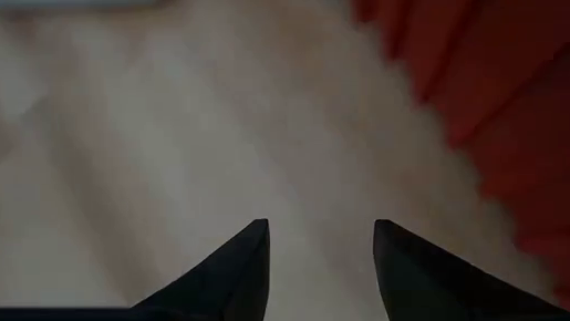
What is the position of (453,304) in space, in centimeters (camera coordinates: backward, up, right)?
(-6.3, -2.6, 3.0)

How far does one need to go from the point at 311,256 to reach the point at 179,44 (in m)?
0.206

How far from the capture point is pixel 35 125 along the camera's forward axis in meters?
0.316

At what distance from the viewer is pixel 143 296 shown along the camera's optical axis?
0.867ft

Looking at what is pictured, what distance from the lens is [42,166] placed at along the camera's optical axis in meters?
0.306

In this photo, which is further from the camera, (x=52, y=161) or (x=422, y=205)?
(x=52, y=161)

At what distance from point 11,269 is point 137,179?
128mm

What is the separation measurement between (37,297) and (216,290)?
0.296 meters

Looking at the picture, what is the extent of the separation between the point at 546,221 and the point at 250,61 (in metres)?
0.229

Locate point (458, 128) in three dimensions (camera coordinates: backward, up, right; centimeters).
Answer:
(-23.3, 2.0, 11.3)

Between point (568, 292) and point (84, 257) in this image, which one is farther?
point (84, 257)

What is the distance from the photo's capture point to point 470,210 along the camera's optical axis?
23.6 cm

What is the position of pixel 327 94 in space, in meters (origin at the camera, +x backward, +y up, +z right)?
(-0.273, 0.050, 0.032)

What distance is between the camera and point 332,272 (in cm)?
24.3

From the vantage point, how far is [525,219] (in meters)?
0.216

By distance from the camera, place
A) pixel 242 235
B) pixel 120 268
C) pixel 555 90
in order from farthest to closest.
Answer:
pixel 120 268
pixel 555 90
pixel 242 235

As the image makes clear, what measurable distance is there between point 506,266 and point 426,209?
59mm

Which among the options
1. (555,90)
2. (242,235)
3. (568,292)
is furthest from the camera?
(568,292)

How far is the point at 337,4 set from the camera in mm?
289

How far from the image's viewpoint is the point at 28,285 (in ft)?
0.929

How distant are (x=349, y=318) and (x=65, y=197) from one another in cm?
24.4

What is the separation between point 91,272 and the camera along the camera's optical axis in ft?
0.904

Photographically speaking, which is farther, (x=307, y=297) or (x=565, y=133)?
(x=307, y=297)
